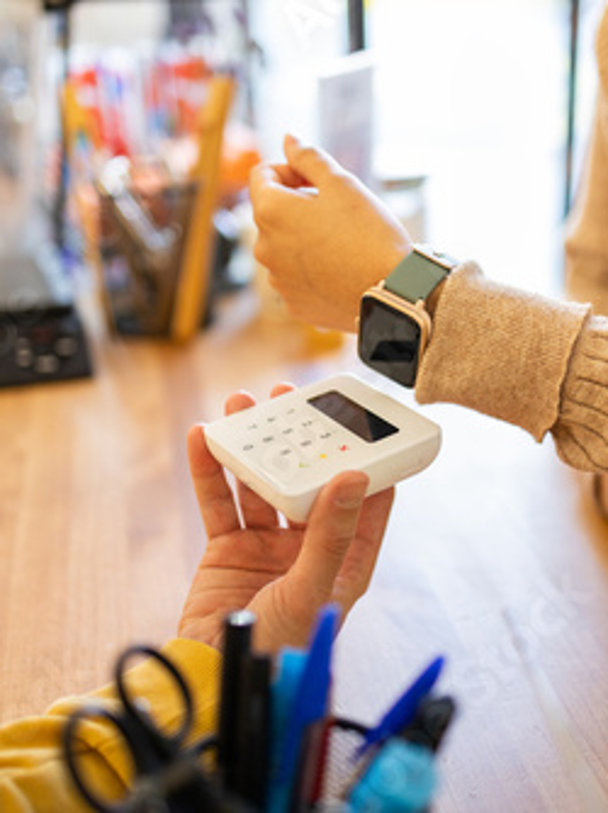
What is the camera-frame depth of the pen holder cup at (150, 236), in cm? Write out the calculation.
Edges: (149, 165), (118, 335)
Real span across the line of sight ≈ 20.9 cm
Apparent span = √((149 - 118)² + (335 - 165)²) = 173 px
Focal length ≈ 990 px
Depth = focal length × real span / apparent span = 990 × 20.9 / 173 = 119.6 cm
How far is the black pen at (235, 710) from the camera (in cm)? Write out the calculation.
Edges: (241, 610), (224, 787)
Real span across the line of sight ≈ 6.3 cm
Apparent span = √((241 - 224)² + (787 - 610)²) = 178 px
Depth = focal length × real span / apparent span = 990 × 6.3 / 178 = 35.0 cm
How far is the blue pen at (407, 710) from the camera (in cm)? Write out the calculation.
Edges: (445, 661), (361, 753)
Real span across the line of sight ≈ 4.7 cm
Apparent span = √((445 - 361)² + (753 - 661)²) = 125 px
Depth = focal length × real span / apparent span = 990 × 4.7 / 125 = 37.2 cm
